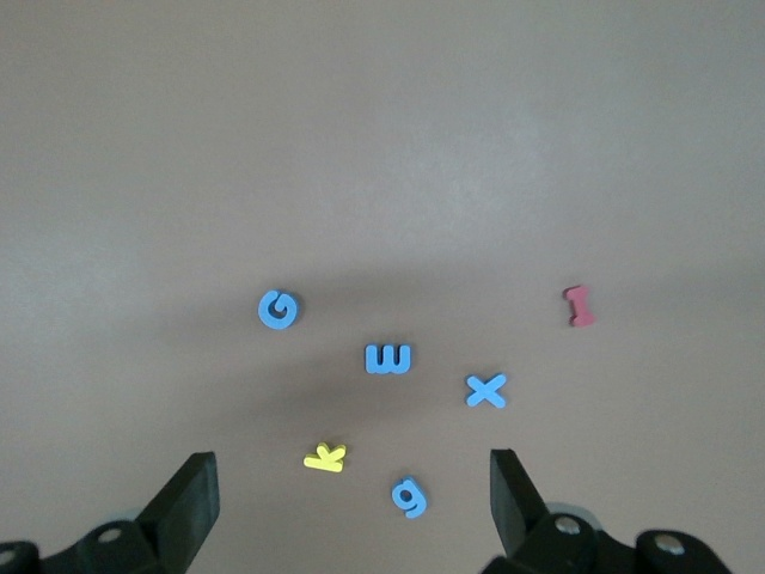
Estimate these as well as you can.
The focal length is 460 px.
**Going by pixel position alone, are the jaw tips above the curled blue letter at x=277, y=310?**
No.

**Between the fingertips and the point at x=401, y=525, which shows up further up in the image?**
The fingertips are further up in the image.

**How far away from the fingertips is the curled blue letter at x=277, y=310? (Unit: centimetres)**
I'd put it at 23.1 cm.

